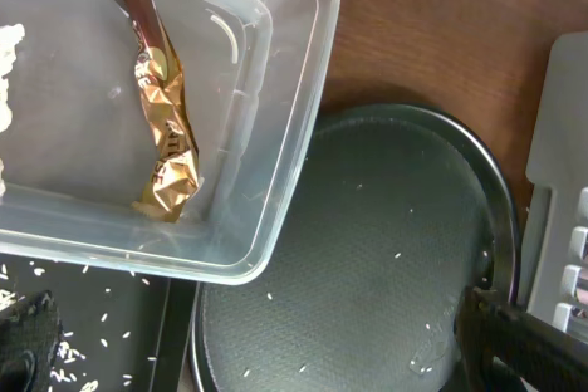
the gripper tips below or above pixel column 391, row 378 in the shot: above
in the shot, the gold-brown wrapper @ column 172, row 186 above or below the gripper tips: above
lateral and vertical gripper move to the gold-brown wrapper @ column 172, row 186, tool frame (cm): left by 5.9, down by 6.2
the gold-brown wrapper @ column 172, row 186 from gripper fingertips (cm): 19.2
